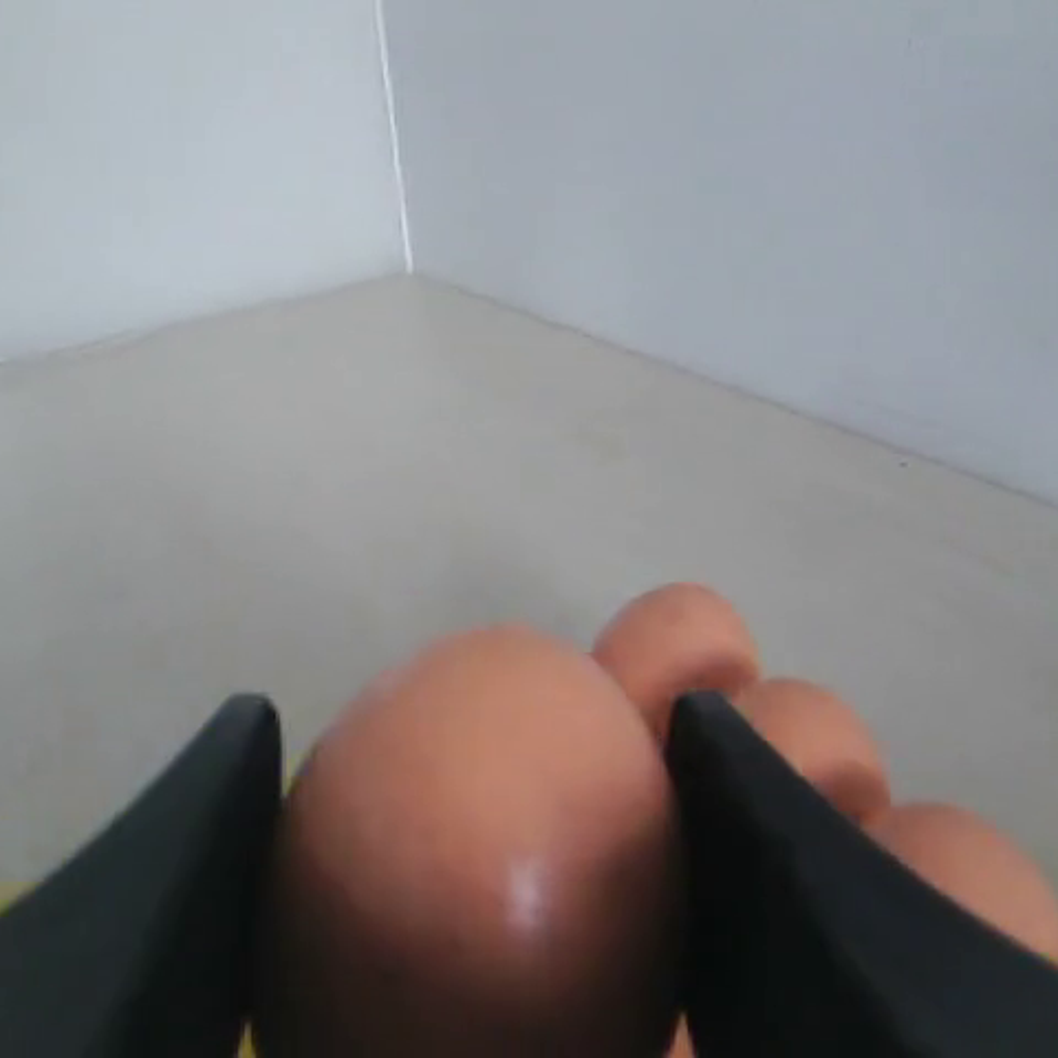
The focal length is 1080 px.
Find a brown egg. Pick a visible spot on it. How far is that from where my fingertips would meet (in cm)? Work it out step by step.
Where the fingertips would meet: pixel (476, 774), depth ≈ 12.0 cm
Brown egg: pixel (477, 880), depth ≈ 9.8 cm
Ahead = object depth − fingertip depth = 9.8 − 12.0 = -2.2 cm
Right of the fingertips ≈ 0.0 cm
Down from the fingertips ≈ 0.4 cm
Distance = √(ahead² + right² + down²) = √((-2.2)² + 0.0² + 0.4²) = 2.2 cm
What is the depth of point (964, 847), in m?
0.194
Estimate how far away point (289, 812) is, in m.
0.109
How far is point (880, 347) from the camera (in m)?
0.500
